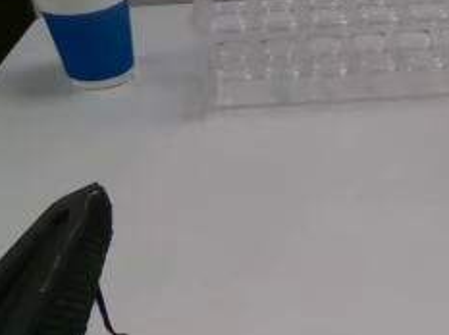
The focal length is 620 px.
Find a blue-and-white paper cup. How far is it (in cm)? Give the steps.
Position in the image: (83, 8)
Endpoints: (48, 25), (127, 18)
Size in pixels = √((127 - 48)² + (25 - 18)²) = 79 px
Physical size ≈ 6.1 cm
Depth = focal length · physical size / size in pixels = 620 · 6.1 / 79 = 47.9 cm
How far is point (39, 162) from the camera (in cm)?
44.4
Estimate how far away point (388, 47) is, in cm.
46.6
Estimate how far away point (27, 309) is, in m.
0.09
